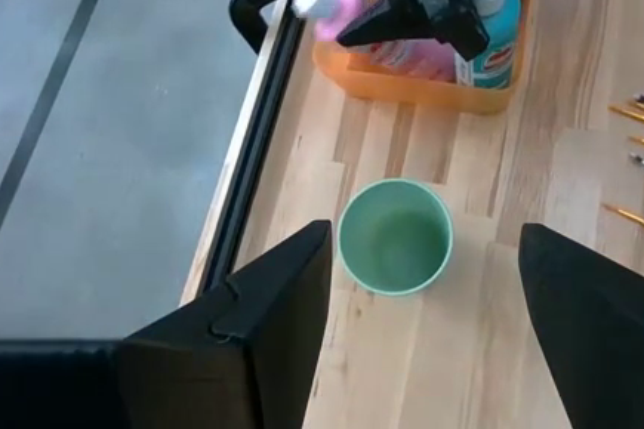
### Which way, right or left in the image, would the black rail seen at (256, 164) be shoved if the green cup seen at (394, 237) were pushed straight into it?
Left

### A tool is carried from the green cup seen at (394, 237) straight over to the black rail seen at (256, 164). Does it head left or right in the picture?
Left

